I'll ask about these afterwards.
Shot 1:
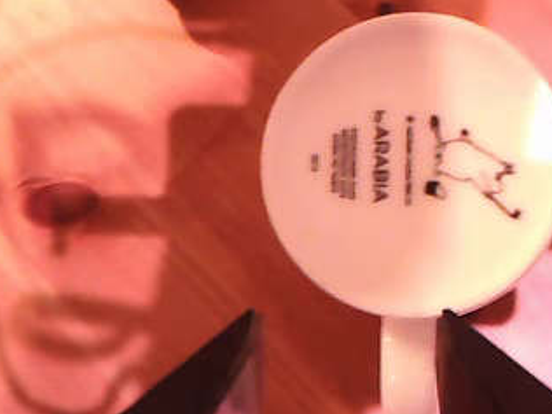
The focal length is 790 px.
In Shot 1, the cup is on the right.
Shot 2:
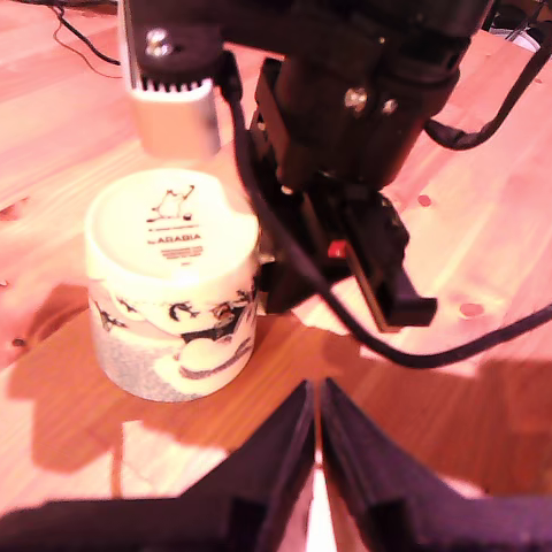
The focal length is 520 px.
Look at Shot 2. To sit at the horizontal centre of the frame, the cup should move right.
